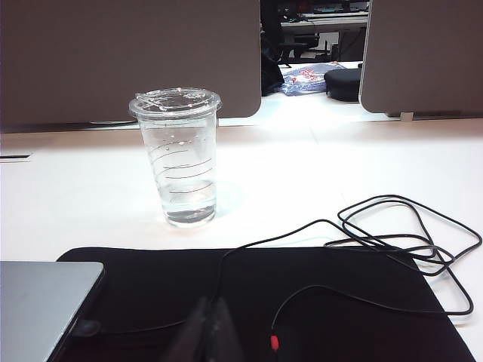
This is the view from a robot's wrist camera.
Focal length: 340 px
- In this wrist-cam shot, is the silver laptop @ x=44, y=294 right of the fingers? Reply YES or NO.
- NO
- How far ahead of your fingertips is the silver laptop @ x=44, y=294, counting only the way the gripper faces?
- approx. 5.0 in
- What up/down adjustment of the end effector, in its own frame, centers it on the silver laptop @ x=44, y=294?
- down 5.8 in
